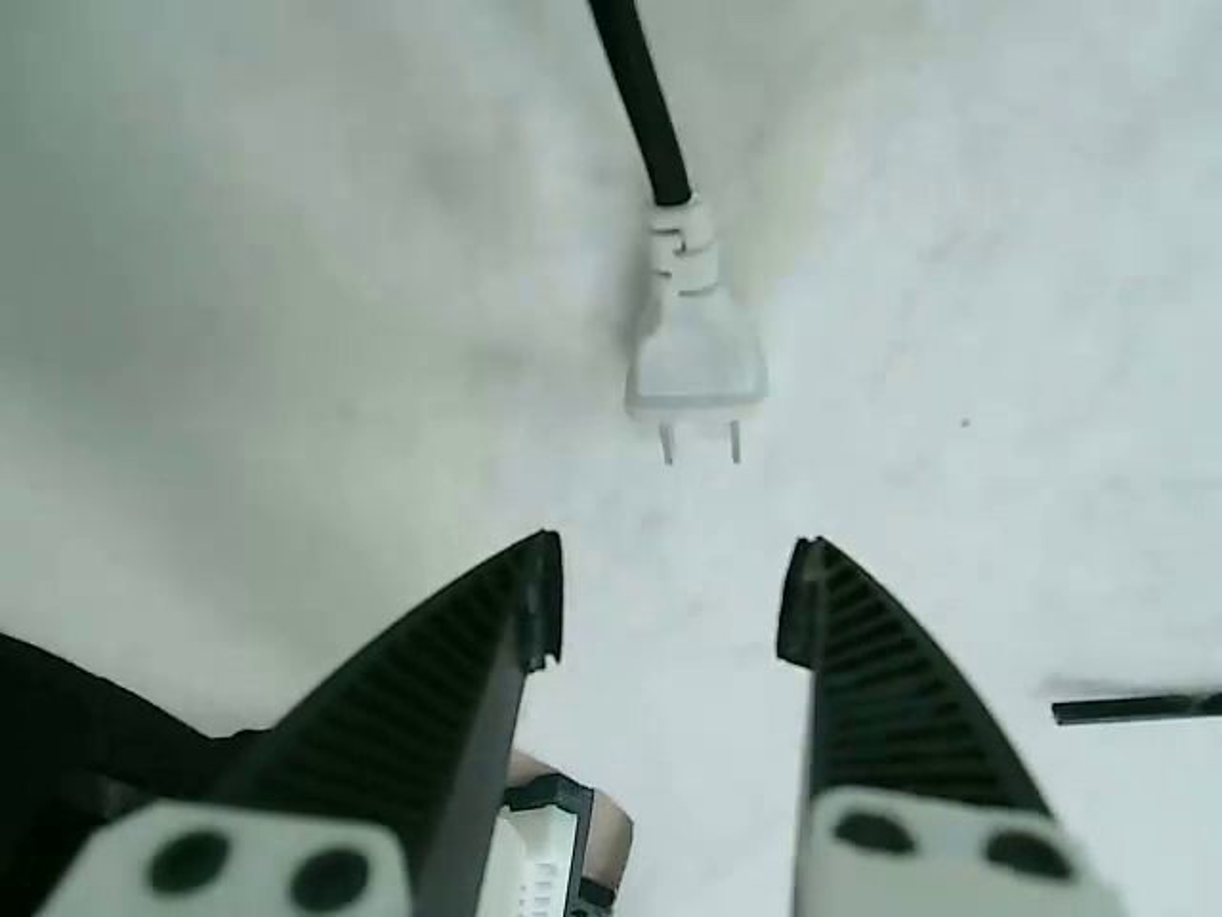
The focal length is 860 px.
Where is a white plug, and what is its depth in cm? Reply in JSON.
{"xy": [697, 367], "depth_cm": 14.4}
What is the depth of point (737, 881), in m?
0.273
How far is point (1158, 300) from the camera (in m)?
0.131
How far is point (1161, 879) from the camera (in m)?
0.247
